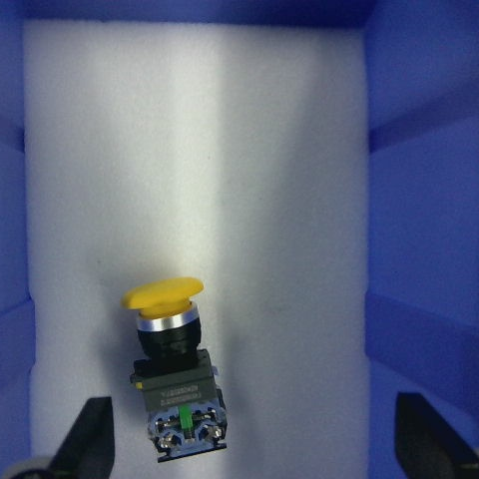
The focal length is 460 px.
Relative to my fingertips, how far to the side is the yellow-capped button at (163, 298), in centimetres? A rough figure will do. left by 4 centimetres
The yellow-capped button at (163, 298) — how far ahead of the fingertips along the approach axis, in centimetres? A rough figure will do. 6 centimetres
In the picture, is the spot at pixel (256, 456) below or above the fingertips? below
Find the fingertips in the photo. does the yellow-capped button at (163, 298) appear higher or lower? higher
